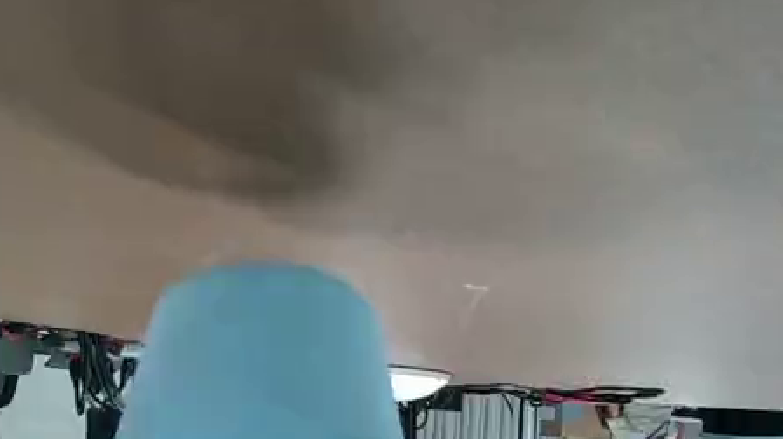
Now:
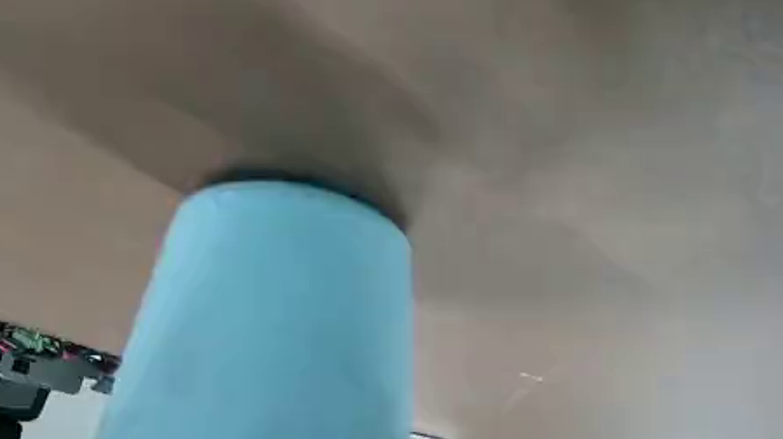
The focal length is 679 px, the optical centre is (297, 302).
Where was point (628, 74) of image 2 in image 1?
out of view
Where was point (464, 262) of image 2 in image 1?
[364, 146]
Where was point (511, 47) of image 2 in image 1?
out of view
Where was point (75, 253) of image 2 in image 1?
out of view
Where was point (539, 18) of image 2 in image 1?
out of view
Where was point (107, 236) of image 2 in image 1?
out of view
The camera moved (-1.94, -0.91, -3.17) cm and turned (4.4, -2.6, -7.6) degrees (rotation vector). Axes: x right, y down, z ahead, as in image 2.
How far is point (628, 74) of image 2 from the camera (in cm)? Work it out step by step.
Same point in image 1: out of view, so can't triangulate
Depth by eye ≈ 8.9 cm
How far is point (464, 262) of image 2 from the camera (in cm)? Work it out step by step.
Same point in image 1: (364, 146)
Lens distortion: small
With the camera's turn undone = (364, 146) rotated by (-4.4, 2.6, 7.6) degrees = (411, 211)
Parallax in x = 411 - 464 = -53 px
Pixels from centre = 411 - 297 = 114 px
Depth = (focal length × move right - pixels from centre × move ahead) / parallax = (679 × (-1.94) - 114 × (-3.17)) / (-53) = (-1317.26 - (-361.38)) / (-53) = -955.88 / (-53) = 18.0 cm
